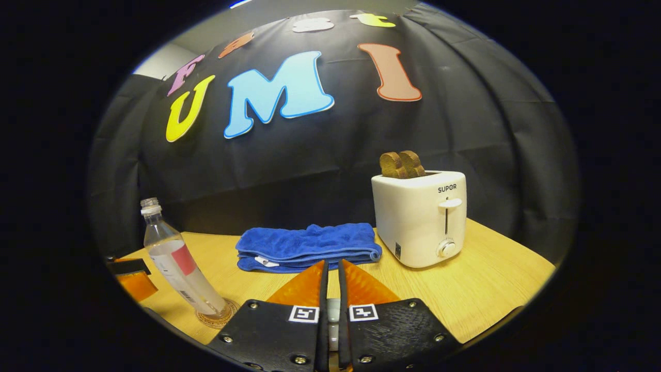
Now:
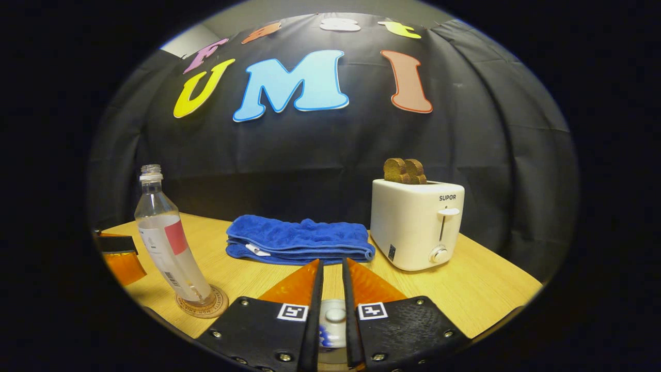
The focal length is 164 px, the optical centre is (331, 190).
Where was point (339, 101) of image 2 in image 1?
[324, 102]
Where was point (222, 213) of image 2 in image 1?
[232, 228]
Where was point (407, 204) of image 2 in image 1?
[405, 200]
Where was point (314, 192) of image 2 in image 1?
[316, 197]
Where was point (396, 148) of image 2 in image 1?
[392, 141]
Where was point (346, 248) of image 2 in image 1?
[352, 251]
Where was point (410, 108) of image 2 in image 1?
[399, 98]
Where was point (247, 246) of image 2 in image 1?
[256, 258]
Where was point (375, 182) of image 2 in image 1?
[373, 179]
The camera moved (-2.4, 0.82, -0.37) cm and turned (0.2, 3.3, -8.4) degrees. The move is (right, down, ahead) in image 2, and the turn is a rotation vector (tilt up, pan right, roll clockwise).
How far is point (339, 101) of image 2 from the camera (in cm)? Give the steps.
Same point in image 1: (324, 102)
Lens distortion: too large to triangulate
Depth ≈ 40.0 cm
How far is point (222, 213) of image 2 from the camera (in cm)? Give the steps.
Same point in image 1: (232, 228)
Lens distortion: too large to triangulate
Depth ≈ 46.5 cm
